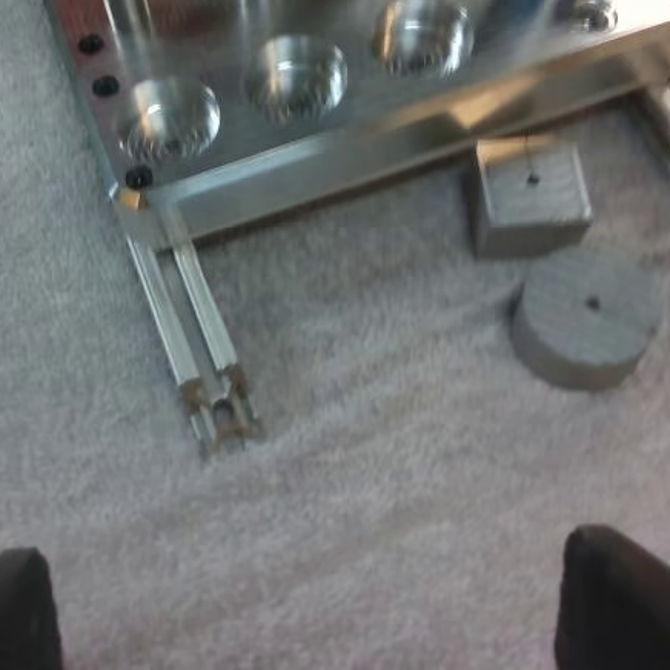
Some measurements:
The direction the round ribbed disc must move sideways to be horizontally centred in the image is left.
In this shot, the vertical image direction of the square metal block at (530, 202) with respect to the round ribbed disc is up.
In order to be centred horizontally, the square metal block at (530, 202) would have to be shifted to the left.
